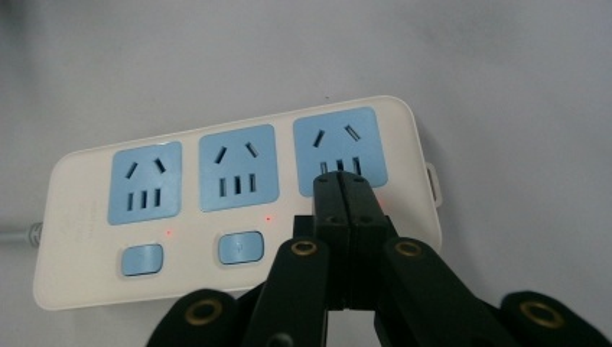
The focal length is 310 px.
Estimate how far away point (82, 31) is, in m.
0.216
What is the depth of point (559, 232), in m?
0.128
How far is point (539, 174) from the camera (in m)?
0.136
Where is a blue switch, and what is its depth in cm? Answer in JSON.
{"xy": [143, 256], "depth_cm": 12.5}
